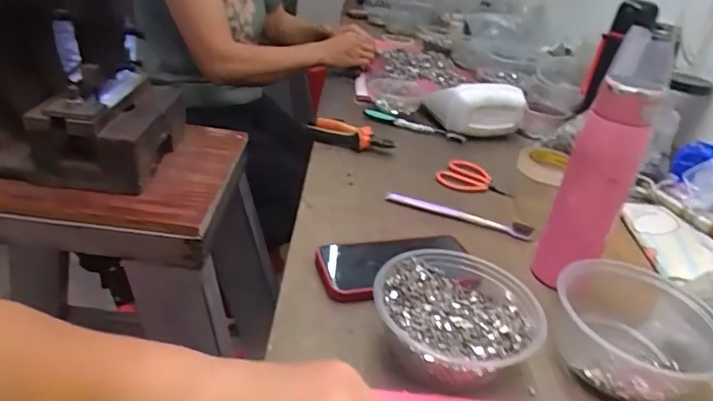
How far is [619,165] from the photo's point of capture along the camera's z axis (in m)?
0.484

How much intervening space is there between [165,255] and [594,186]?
1.656 feet

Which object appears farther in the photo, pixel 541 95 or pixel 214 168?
pixel 541 95

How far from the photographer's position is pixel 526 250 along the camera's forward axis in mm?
609

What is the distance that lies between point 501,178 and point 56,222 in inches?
24.88

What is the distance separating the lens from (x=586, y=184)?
0.499 meters

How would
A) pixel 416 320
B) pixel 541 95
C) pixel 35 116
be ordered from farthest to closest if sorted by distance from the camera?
pixel 541 95 → pixel 35 116 → pixel 416 320

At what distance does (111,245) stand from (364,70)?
2.348 feet

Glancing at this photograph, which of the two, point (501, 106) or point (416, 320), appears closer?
point (416, 320)

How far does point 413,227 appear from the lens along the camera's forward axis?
2.060ft

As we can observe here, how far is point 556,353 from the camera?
448 millimetres

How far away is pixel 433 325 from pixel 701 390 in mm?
250

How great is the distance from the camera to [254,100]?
47.86 inches

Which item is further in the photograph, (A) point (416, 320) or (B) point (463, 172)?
(B) point (463, 172)

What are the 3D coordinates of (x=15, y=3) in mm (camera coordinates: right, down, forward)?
(-377, -218, 555)

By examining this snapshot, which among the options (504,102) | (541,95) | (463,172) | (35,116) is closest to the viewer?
(35,116)

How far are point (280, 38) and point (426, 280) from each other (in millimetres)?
980

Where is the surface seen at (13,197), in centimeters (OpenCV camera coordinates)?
(-42.2, -0.3, 61.5)

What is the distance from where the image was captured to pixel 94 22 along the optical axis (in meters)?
0.605

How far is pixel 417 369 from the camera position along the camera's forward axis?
0.383m

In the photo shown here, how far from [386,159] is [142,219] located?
35.5cm

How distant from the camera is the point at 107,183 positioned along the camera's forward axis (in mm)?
634

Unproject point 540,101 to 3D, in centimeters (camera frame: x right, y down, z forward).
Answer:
(37.0, -20.0, 101.8)
